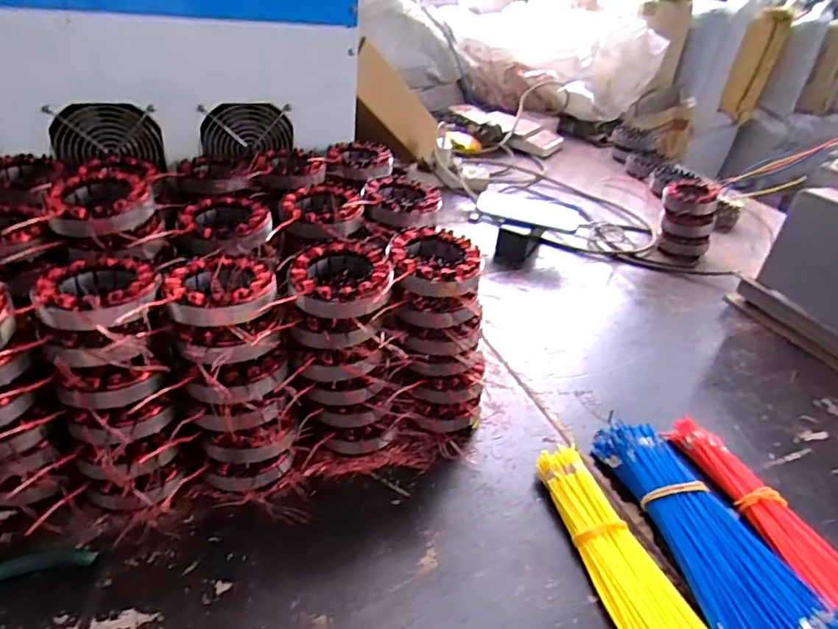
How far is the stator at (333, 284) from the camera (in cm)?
48.9
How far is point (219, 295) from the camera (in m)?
0.45
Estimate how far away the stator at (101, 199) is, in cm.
51.0
